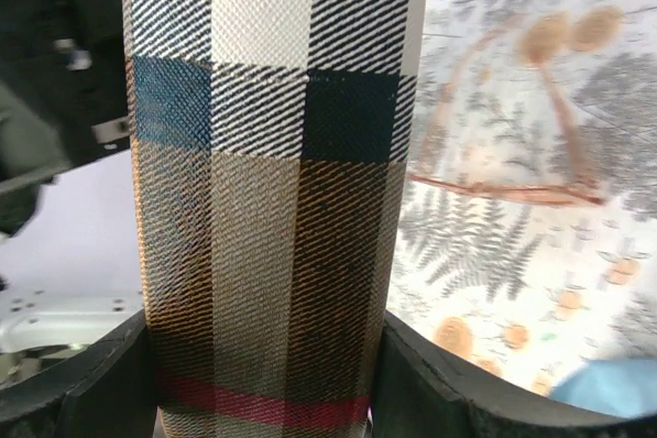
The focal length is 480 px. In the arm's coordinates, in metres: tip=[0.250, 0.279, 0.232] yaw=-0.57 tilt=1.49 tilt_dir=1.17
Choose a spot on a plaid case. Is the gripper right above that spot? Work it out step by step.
Plaid case: pixel (271, 200)
Spot straight below the gripper: (652, 382)
Error right in the picture ~ 0.054 m (measured parallel to the ground, though from here the point appears left of the landing spot)
Error up in the picture ~ 0.000 m
Picture right, in the arm's axes = (cos(yaw), sin(yaw)) = (cos(-0.57), sin(-0.57)) = (0.842, -0.540)
Picture up, in the arm's axes = (-sin(yaw), cos(yaw)) = (0.540, 0.842)
Move = error right * picture right + error up * picture up = 0.054 * (0.842, -0.540) + 0.000 * (0.540, 0.842) = (0.045, -0.029) m
Target = tip + move = (0.250, 0.279) + (0.045, -0.029) = (0.295, 0.250) m
Distance to move = sqrt(0.045**2 + (-0.029)**2) = 0.054 m
Lined up (within 0.02 m)? 0.054 >= 0.02, so no
